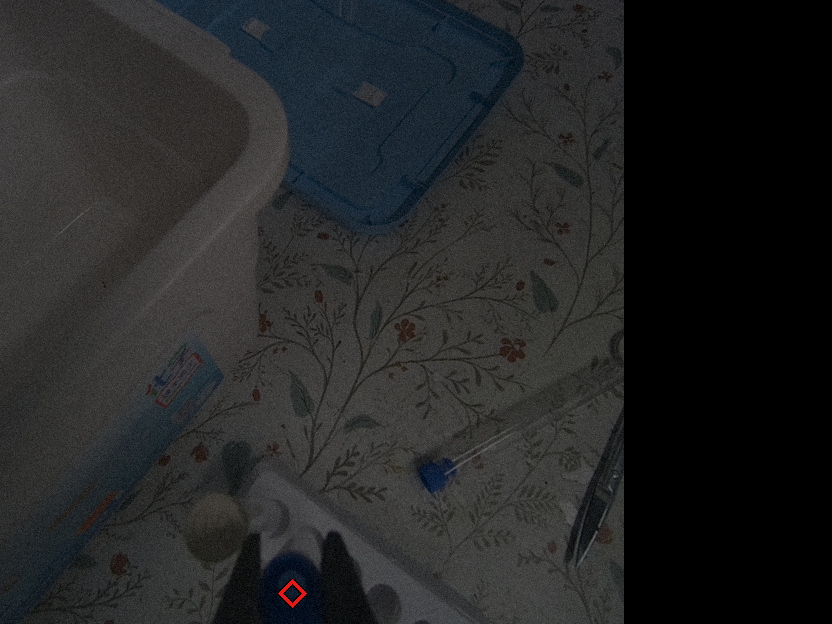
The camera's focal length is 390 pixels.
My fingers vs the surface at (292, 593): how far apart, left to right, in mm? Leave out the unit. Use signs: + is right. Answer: +1
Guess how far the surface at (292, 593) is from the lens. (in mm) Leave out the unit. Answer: 84
